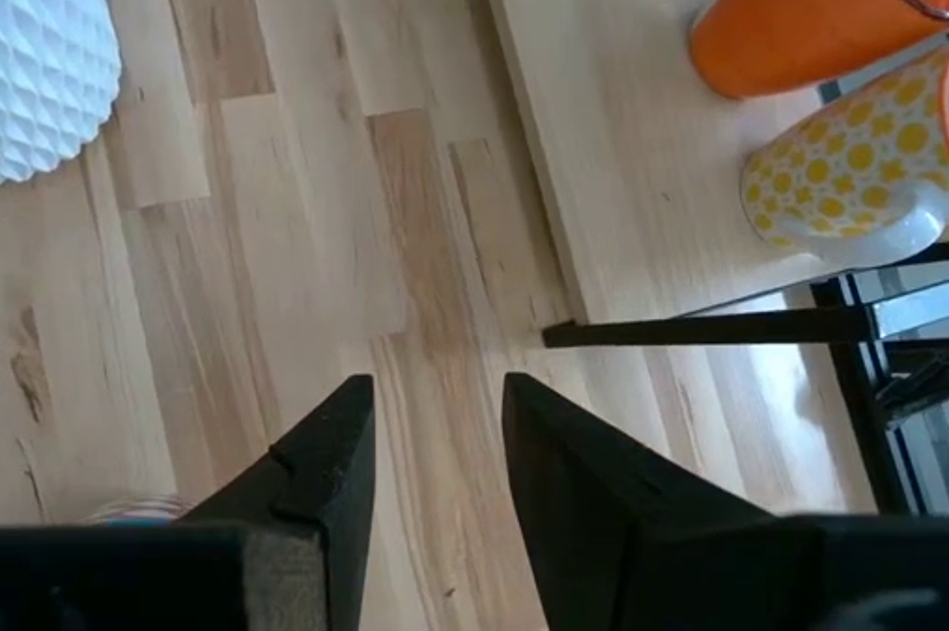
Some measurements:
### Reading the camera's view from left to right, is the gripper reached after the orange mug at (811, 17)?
no

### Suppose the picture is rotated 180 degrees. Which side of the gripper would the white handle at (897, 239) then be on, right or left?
left

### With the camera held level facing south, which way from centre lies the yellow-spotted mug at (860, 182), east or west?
west

